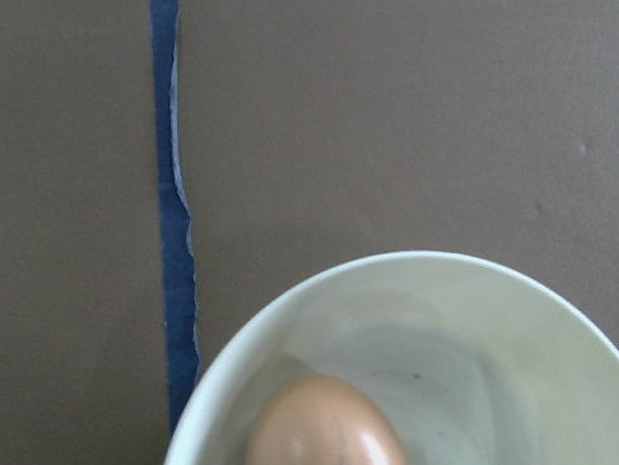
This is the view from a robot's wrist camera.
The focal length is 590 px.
Q1. If you stretched a string from the surface at (331, 9) straight to the surface at (70, 445), how long would it be, in m? No need to be exact.
A1. 0.16 meters.

Q2. What depth would a depth sensor at the camera report for the surface at (170, 46), in m? No need to be exact.
A2. 0.20 meters.

Q3. How far is it from the surface at (611, 322) over to the surface at (142, 353), in m? No need to be exact.
A3. 0.15 meters.

Q4. So how far away from us is the surface at (611, 322) in this picture, in m? No need to be exact.
A4. 0.20 meters.

